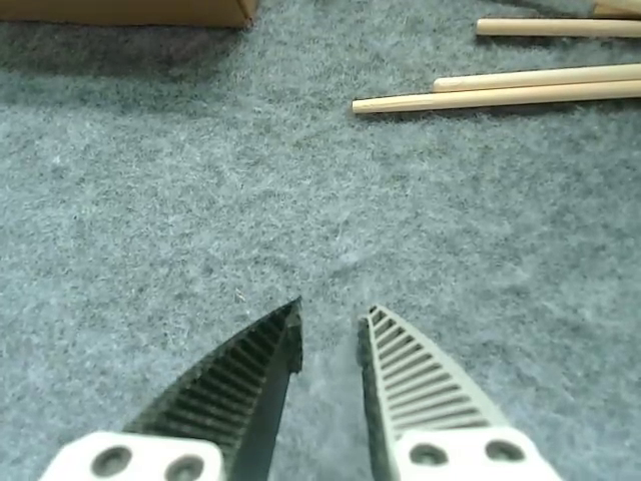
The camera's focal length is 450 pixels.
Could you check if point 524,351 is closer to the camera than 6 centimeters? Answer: No
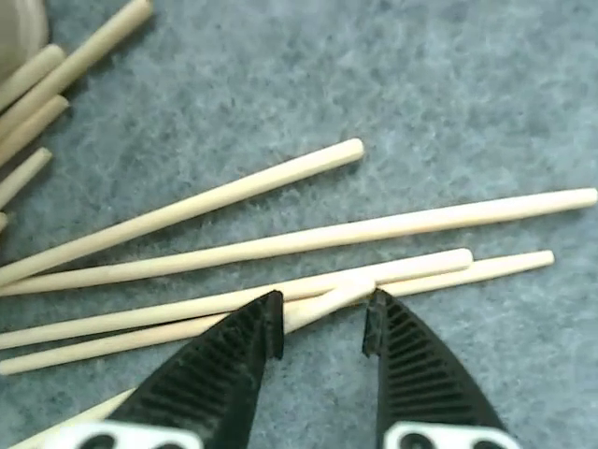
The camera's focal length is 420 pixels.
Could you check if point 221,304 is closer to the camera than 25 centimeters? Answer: Yes
